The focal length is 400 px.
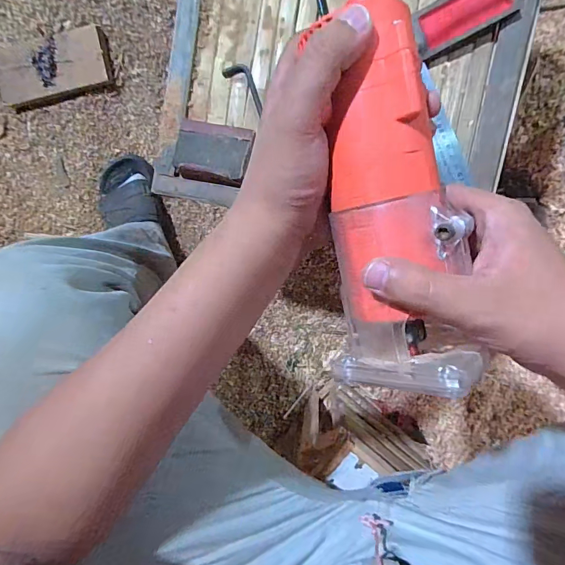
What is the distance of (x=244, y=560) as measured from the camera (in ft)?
1.087

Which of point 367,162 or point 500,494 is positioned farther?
point 500,494

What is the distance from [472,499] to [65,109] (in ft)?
2.975

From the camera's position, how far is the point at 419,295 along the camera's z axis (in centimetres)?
19.7

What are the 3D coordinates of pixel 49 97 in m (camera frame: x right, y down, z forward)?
(-0.462, -0.365, 0.782)

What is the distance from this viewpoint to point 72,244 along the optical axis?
1.393ft

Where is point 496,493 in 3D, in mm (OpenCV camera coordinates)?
(183, 181, 347)

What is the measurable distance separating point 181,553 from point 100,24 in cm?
86.5

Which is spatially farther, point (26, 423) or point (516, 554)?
point (516, 554)

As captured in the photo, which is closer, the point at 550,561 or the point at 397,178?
the point at 397,178

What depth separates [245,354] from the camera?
2.591ft

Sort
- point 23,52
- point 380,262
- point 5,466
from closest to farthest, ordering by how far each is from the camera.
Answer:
point 380,262
point 5,466
point 23,52

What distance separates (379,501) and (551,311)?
0.917 ft

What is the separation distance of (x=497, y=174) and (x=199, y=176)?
0.291 m

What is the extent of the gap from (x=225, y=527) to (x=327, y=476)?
199 millimetres

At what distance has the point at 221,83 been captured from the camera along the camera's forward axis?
0.417 metres

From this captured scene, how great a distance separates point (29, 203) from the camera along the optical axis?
0.798 m

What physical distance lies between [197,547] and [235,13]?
1.611 feet

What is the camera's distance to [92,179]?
791mm

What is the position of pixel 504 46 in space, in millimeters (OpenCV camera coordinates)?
(201, -214, 368)

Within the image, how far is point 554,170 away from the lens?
0.682 meters

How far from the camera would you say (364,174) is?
0.728 feet

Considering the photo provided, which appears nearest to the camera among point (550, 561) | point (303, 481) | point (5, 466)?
point (5, 466)
